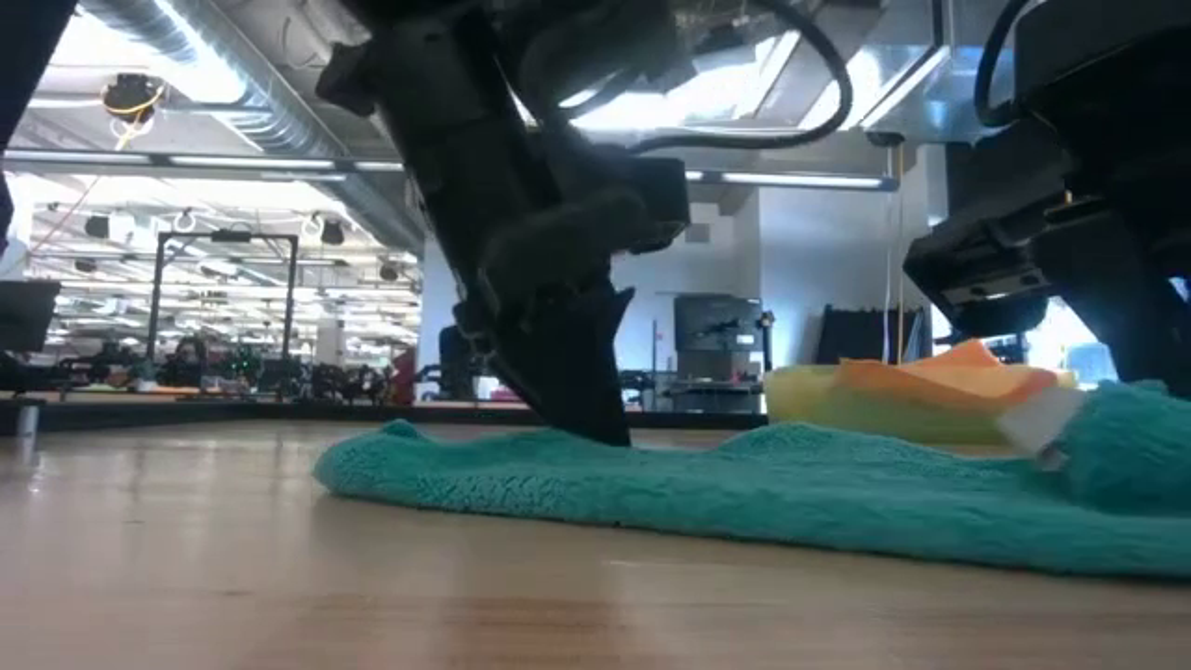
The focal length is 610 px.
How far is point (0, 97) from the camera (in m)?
0.37
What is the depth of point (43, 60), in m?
0.38
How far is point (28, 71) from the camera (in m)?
0.37
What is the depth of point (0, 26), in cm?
35.2
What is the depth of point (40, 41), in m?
0.37
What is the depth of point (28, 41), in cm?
36.5
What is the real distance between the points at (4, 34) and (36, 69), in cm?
2.3
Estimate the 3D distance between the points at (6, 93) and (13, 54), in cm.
2.4
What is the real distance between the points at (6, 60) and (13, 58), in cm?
0.4
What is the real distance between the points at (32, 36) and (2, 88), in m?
0.04
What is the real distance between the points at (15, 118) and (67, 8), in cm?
7.5
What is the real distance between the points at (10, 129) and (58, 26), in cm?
7.0
